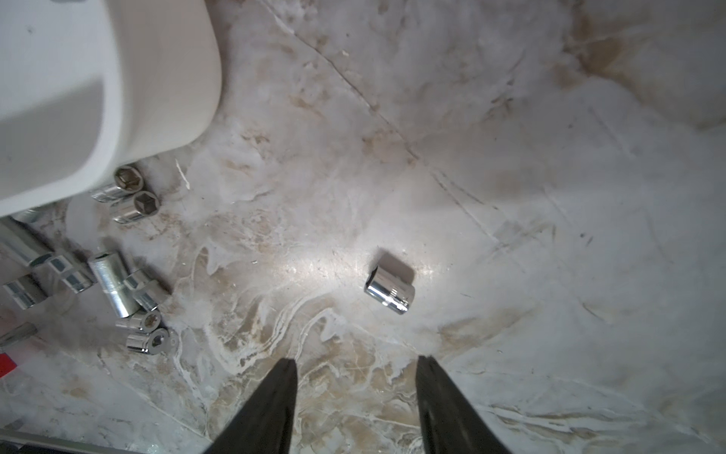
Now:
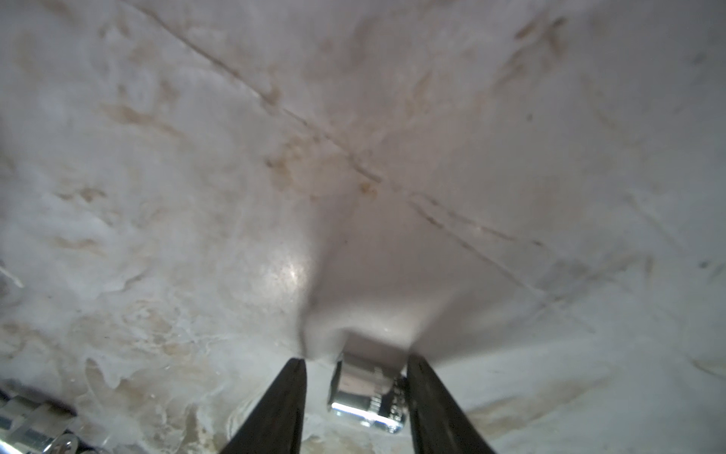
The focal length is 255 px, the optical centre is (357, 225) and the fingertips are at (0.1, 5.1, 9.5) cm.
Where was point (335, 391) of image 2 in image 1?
[370, 283]
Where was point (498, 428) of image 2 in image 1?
[463, 345]
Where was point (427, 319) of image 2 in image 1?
[429, 248]
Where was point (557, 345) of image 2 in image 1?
[503, 280]
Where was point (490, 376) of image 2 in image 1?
[461, 298]
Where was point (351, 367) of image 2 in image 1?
[383, 270]
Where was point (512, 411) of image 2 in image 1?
[473, 330]
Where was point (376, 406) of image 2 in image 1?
[393, 295]
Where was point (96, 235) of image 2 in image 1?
[252, 163]
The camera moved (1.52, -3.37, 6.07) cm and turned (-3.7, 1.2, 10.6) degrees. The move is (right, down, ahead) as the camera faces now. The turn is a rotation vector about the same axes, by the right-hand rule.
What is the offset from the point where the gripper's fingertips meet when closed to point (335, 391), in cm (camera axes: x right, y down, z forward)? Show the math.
Match in image 1: (370, 283)
Lens distortion: small
Corrected for the turn = (370, 283) rotated by (3.7, -1.2, -10.6) degrees = (373, 263)
Shift in y = 263 - 391 = -128 px
Pixels from centre = 263 - 225 = 38 px
Depth = (focal length * move down - pixels from centre * move ahead) / shift = (255 * (-3.37) - 38 * 6.07) / (-128) = (-859.35 - 230.66) / (-128) = -1090.01 / (-128) = 8.5 cm
Right of the camera ≈ -0.7 cm
Down from the camera ≈ 5.2 cm
From the fingertips = (right, down, depth) - fingertips = (-0.7, 5.2, 8.5) - (0.1, 5.1, 9.5) = (-0.8, 0.1, -1.0) cm
Between the fingers? yes
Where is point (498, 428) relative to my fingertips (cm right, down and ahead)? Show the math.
Match in image 1: (463, 345)
Lens distortion: small
Corrected for the turn = (463, 345) rotated by (3.7, -1.2, -10.6) degrees = (472, 304)
Shift in y = 304 - 428 = -124 px
Pixels from centre = 304 - 225 = 79 px
Depth = (focal length * move down - pixels from centre * move ahead) / shift = (255 * (-3.37) - 79 * 6.07) / (-124) = (-859.35 - 479.53) / (-124) = -1338.88 / (-124) = 10.8 cm
Right of the camera ≈ 6.0 cm
Down from the camera ≈ 8.1 cm
From the fingertips = (right, down, depth) - fingertips = (6.0, 8.1, 10.8) - (0.1, 5.1, 9.5) = (5.9, 3.0, 1.3) cm
Between the fingers? no
